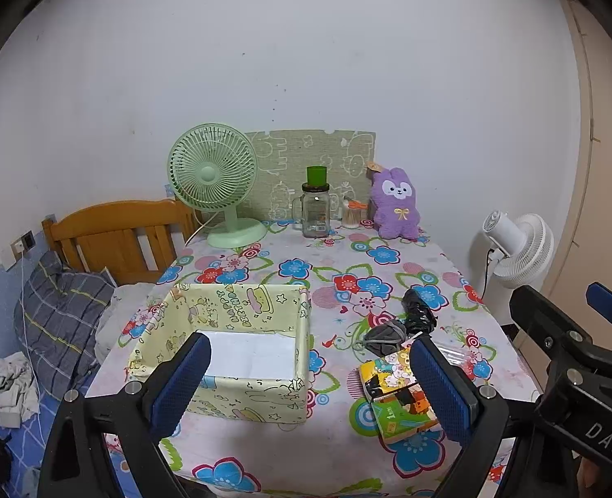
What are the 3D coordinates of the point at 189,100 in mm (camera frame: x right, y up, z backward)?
(-359, 465, -625)

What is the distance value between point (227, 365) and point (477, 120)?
0.979 m

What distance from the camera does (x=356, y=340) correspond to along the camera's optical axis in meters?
0.367

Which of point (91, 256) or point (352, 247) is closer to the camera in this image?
point (352, 247)

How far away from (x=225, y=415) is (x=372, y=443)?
6.92 inches

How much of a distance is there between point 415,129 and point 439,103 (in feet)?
0.429

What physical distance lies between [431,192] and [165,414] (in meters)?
0.884

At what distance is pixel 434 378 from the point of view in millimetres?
80

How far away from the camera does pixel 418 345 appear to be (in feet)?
0.322

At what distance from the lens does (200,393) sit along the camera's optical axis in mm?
215

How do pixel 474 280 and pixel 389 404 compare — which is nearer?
pixel 389 404

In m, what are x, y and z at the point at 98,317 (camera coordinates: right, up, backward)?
(-0.750, -0.230, -0.651)

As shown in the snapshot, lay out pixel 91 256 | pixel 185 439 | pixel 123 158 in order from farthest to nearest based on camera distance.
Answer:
pixel 91 256 → pixel 123 158 → pixel 185 439

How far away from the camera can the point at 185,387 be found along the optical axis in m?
0.080

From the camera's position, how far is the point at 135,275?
0.879 meters

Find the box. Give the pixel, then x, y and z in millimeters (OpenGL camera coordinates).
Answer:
(241, 347), at (-96, -143, -343)

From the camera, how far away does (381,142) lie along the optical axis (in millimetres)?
701

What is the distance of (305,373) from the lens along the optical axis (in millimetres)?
215
